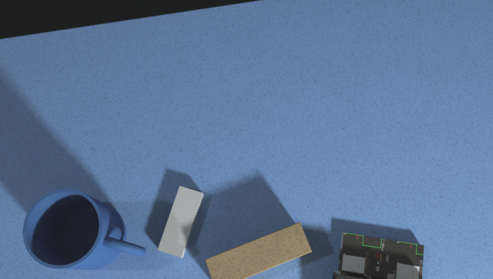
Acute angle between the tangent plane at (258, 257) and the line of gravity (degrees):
90
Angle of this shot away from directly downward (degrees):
15
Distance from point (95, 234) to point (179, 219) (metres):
0.099
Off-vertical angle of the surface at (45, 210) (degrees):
0
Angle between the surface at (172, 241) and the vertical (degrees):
90
